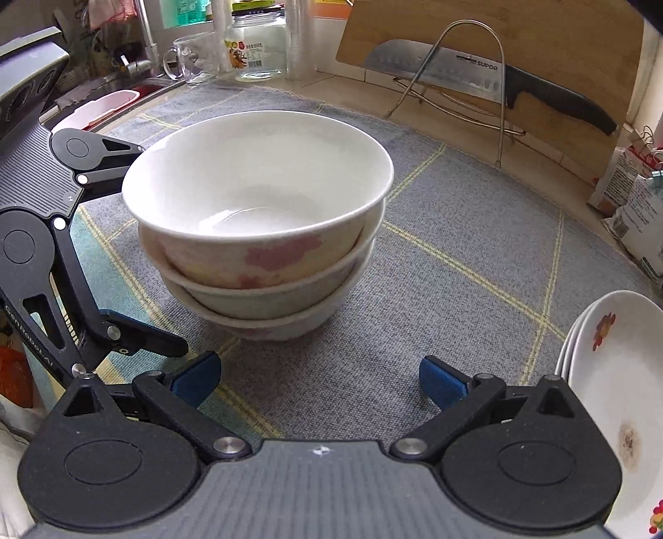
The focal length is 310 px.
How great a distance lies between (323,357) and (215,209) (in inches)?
3.85

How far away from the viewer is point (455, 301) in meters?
0.179

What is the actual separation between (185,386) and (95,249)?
0.603 ft

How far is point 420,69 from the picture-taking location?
26.8 centimetres

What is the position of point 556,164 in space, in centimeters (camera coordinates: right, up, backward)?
(31.8, 16.2, -30.2)

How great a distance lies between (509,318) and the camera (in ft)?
0.562

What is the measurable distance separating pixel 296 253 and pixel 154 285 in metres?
0.139

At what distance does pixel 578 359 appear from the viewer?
0.365 feet

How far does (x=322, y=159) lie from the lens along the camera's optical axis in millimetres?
149

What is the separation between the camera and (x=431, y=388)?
12.5 cm

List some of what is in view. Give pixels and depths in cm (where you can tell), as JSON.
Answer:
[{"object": "glass mug", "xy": [191, 57]}, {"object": "jar", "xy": [259, 45], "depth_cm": 37.0}]

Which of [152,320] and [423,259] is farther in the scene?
[423,259]

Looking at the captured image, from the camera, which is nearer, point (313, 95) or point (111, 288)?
point (111, 288)

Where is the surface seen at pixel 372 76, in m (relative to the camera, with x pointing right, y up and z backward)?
(0.082, 0.329, -0.404)

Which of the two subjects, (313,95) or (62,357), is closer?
(62,357)

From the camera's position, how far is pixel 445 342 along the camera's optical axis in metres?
0.163

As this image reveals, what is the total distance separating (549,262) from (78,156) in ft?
1.129

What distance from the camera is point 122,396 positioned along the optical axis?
0.073 m
